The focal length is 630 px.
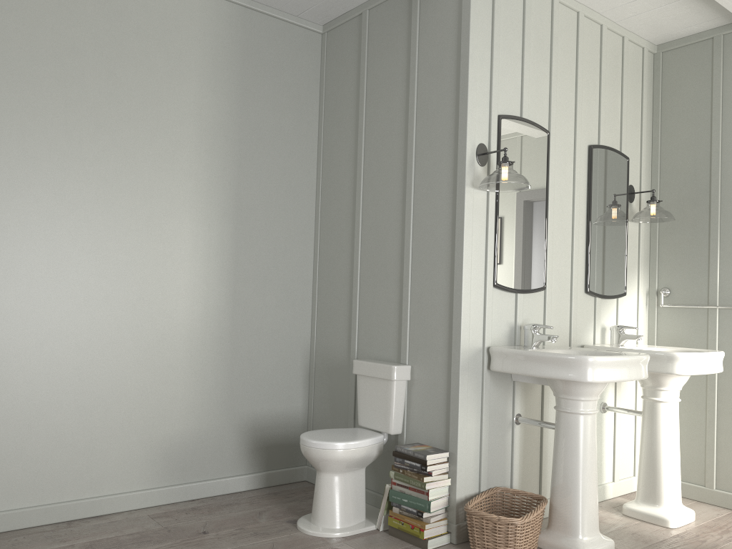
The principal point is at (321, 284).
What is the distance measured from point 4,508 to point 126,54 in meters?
2.23

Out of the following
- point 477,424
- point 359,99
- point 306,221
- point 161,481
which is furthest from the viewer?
point 306,221

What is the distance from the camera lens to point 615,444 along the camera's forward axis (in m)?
3.70

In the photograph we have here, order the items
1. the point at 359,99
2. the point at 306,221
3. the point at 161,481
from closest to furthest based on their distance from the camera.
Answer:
the point at 161,481 → the point at 359,99 → the point at 306,221

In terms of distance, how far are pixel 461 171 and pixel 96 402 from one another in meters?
2.07

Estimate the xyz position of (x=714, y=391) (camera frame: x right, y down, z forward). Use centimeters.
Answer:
(227, 62, 365)

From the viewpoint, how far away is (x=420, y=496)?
2833mm

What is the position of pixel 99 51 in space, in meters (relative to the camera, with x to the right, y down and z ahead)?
(-1.09, -1.14, 3.09)

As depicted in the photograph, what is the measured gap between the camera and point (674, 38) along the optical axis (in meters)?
3.90

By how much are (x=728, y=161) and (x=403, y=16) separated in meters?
2.07

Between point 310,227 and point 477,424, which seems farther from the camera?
point 310,227

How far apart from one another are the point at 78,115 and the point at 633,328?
3.12 meters

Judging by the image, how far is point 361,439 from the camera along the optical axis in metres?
2.99

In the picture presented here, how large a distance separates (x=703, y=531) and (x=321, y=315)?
2.27 m

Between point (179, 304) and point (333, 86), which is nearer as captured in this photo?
point (179, 304)

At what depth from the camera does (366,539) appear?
9.51 ft

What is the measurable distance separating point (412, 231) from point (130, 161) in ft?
4.80

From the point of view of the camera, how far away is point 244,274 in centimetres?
357

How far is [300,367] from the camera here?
3.80 m

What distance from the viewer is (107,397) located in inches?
122

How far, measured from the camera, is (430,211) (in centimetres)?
310

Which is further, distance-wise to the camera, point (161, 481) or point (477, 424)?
point (161, 481)

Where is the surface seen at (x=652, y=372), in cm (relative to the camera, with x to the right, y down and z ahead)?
(165, 44, 316)
